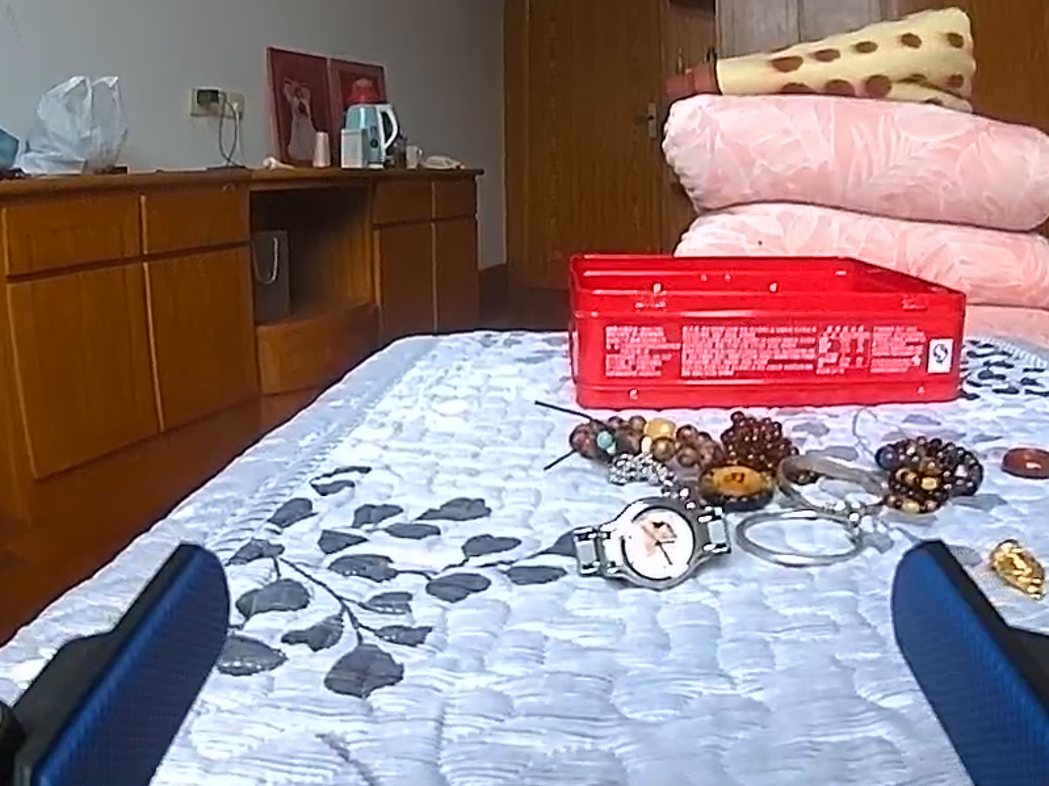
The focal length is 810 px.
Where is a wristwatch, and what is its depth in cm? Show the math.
Position in the image: (657, 539)
Opposite edges: (588, 575), (720, 511)
Apparent size = √((720 - 588)² + (575 - 511)²) = 147 px
True size ≈ 5.1 cm
Distance = focal length · true size / apparent size = 810 · 5.1 / 147 = 28.1 cm
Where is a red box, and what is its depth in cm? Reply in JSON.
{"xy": [663, 332], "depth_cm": 45.9}
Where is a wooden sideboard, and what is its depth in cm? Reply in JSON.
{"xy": [87, 326], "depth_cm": 149.3}
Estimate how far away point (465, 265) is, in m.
3.239
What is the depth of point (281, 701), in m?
0.185
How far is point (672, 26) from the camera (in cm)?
396.9
